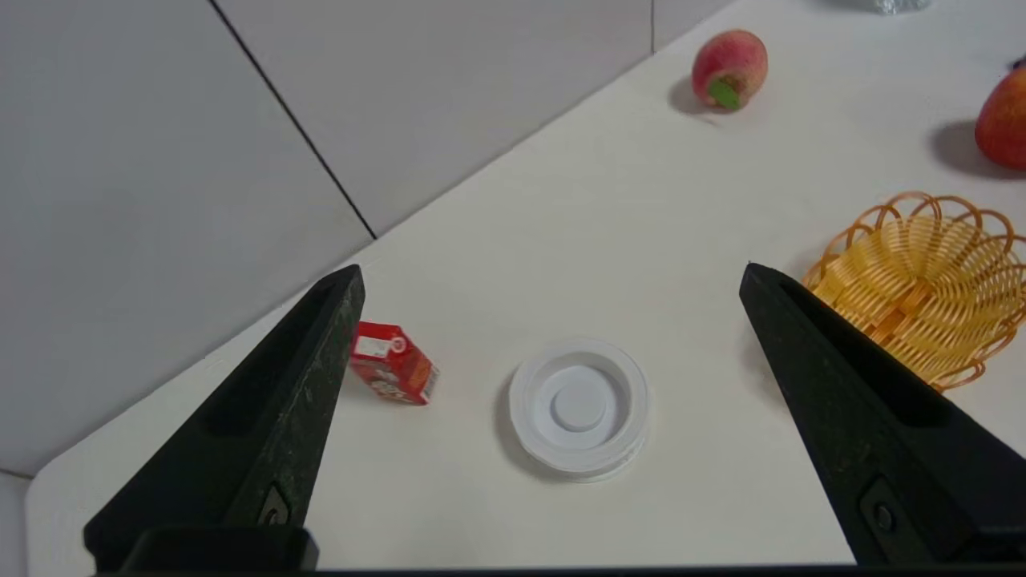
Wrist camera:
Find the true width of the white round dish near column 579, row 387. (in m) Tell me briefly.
Looks like 0.101 meters.
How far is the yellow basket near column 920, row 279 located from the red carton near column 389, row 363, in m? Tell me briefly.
Estimated: 0.395 meters.
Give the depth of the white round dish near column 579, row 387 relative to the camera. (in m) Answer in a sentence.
That's 0.399 meters.
